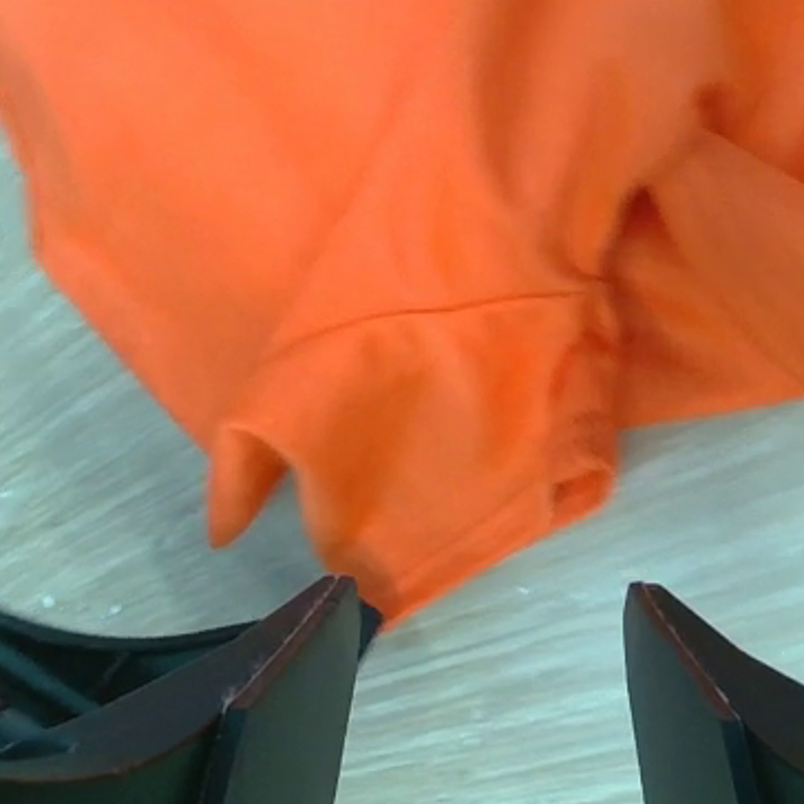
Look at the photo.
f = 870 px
Input: Looking at the image, how far left or right of the fingertips is the orange cloth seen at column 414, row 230? Roughly is fine. Don't use digits.
Output: left: two centimetres
Input: How far must the jaws travel forward to reach the level of the orange cloth? Roughly is fine. Don't use digits.
Output: twelve centimetres
